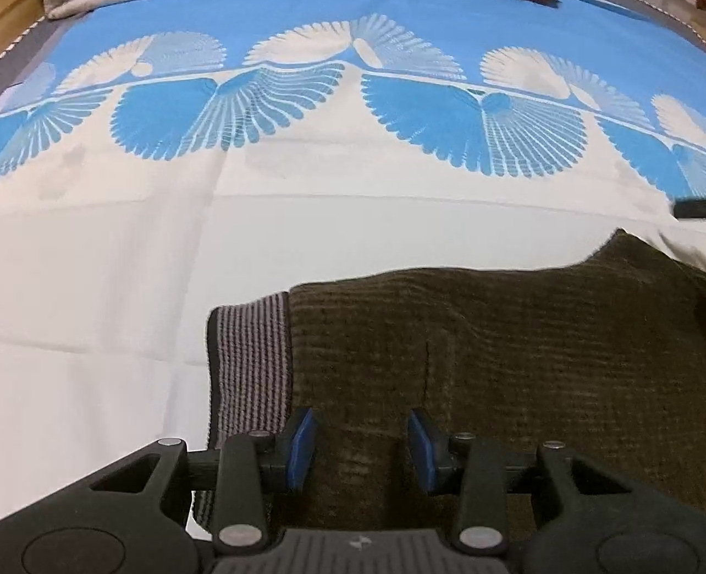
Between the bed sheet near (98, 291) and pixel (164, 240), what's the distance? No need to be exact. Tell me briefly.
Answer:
Pixel (164, 240) lies at a distance from the bed sheet near (98, 291) of about 7 cm.
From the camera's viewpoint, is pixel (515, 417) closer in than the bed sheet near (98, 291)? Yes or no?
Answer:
Yes.
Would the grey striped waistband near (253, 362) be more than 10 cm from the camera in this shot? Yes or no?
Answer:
Yes.
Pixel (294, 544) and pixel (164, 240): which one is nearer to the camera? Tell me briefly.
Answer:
Checking pixel (294, 544) against pixel (164, 240), the one with less depth is pixel (294, 544).
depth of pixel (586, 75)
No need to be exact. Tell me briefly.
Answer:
The estimated depth of pixel (586, 75) from the camera is 51 cm.
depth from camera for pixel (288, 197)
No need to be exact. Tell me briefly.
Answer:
Looking through the camera, pixel (288, 197) is about 34 cm away.
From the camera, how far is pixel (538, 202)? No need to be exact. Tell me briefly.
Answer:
The camera sees pixel (538, 202) at a depth of 35 cm.
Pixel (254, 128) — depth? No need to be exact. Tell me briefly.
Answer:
From the viewpoint of this photo, pixel (254, 128) is 38 cm away.
